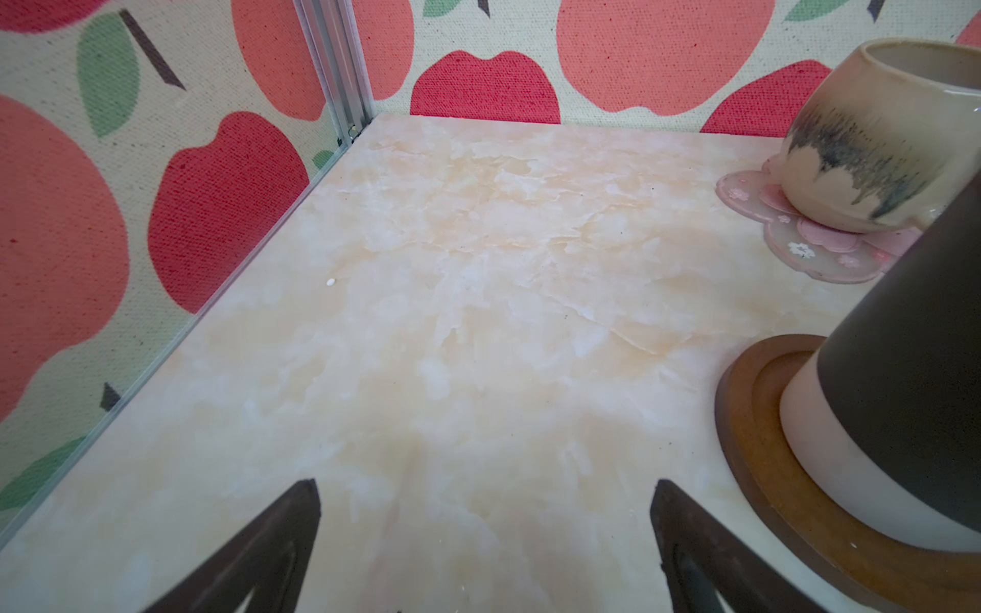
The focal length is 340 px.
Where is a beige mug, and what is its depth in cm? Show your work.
Pixel: (880, 151)
Edge pixels: (880, 39), (880, 230)
Apparent size = 230 − 39 = 191 px
Real size ≈ 11.1 cm
Distance = focal length × real size ÷ apparent size = 340 × 11.1 ÷ 191 = 19.8 cm
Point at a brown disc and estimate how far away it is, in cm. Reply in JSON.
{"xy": [890, 569], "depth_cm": 12.2}
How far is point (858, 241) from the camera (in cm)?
23.6
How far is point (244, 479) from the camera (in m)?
0.156
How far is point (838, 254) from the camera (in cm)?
22.9
